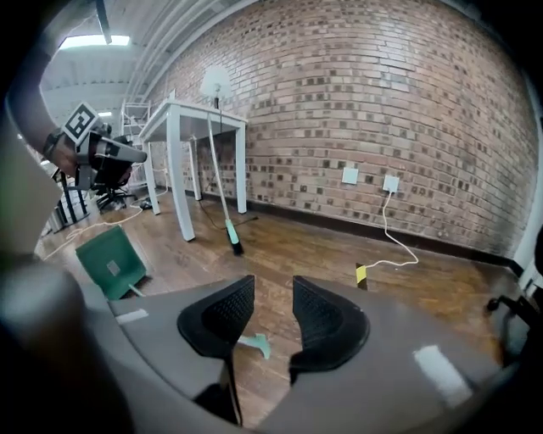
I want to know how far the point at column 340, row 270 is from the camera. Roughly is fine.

About 498 millimetres.

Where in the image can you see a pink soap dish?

The camera can't see the pink soap dish from here.

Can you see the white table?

Yes.

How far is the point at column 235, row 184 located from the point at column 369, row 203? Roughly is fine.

About 1061 millimetres.

